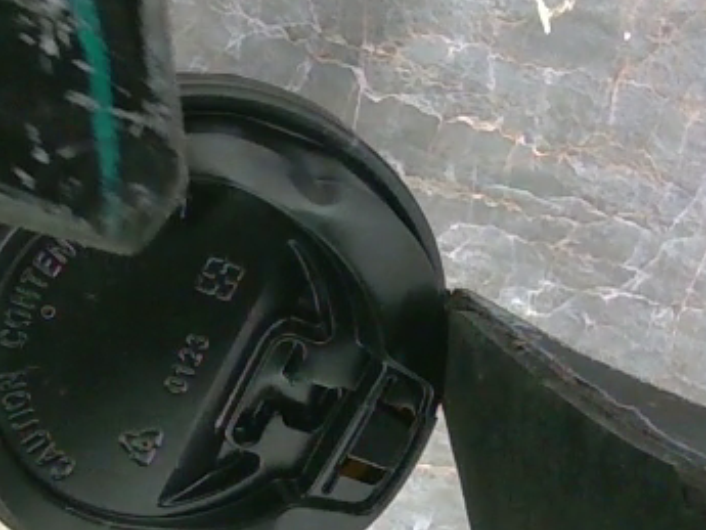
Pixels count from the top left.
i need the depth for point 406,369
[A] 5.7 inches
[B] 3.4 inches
[A] 5.7 inches
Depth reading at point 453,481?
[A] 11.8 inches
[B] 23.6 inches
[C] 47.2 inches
[A] 11.8 inches
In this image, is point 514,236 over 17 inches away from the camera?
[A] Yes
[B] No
[B] No
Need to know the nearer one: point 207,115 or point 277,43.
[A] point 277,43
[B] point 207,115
[B] point 207,115
